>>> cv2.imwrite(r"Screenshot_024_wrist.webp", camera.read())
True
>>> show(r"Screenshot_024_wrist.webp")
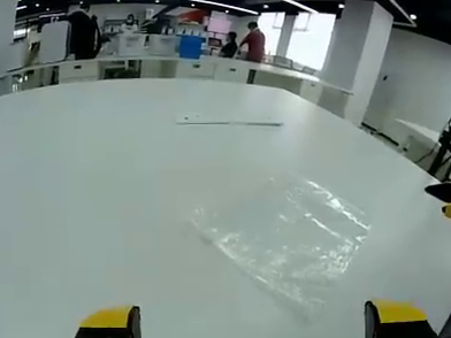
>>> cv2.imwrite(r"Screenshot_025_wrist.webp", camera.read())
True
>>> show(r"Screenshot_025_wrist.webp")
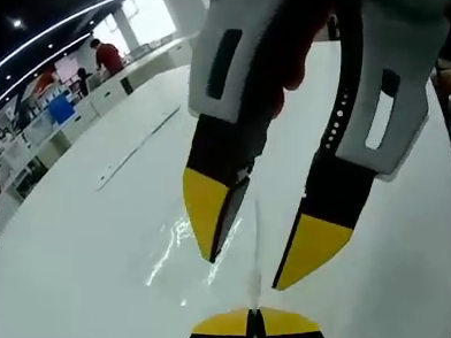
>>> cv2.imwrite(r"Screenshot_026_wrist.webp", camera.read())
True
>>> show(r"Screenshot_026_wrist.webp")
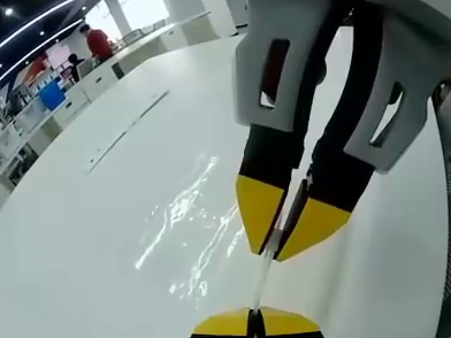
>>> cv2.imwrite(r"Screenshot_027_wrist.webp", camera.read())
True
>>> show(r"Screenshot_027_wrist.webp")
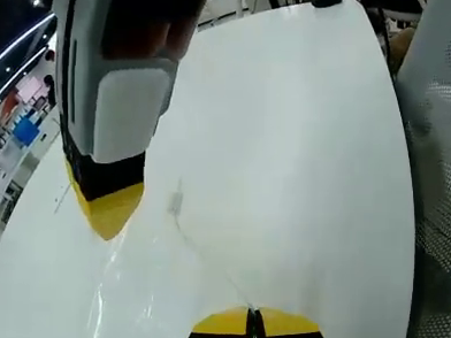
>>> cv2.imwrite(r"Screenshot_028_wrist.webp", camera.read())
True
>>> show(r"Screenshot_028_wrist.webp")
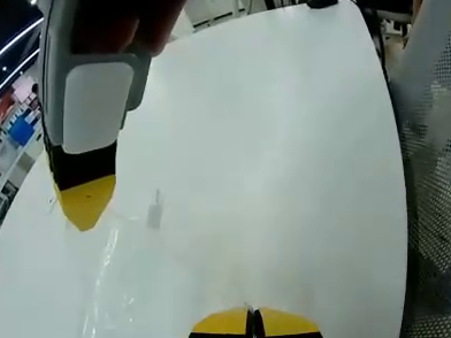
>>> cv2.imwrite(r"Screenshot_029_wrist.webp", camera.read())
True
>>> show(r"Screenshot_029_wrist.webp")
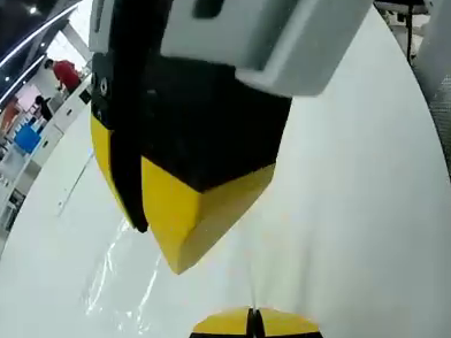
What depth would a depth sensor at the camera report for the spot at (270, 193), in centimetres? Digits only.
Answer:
20.9
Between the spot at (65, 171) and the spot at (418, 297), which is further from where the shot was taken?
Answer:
spot at (65, 171)
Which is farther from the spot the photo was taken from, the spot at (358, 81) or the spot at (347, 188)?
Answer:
spot at (358, 81)
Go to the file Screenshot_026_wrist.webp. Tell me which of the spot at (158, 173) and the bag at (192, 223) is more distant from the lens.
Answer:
spot at (158, 173)
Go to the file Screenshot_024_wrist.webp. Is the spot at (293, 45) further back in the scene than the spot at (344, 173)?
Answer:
yep
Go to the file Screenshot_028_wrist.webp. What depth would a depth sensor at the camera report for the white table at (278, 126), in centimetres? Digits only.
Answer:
27.7
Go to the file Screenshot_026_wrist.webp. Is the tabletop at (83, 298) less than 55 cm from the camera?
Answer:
yep
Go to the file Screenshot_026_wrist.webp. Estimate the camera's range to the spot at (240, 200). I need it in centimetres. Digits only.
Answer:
14.2
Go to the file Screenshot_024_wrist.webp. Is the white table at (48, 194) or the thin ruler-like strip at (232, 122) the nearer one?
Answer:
white table
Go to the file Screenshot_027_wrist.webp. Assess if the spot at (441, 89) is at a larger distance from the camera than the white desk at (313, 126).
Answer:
nope
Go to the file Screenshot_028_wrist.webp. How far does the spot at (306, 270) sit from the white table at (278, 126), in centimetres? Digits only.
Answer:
17.1
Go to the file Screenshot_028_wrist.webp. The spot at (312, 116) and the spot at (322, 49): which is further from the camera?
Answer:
spot at (322, 49)
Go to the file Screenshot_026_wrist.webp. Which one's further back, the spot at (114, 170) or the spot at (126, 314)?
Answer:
spot at (114, 170)
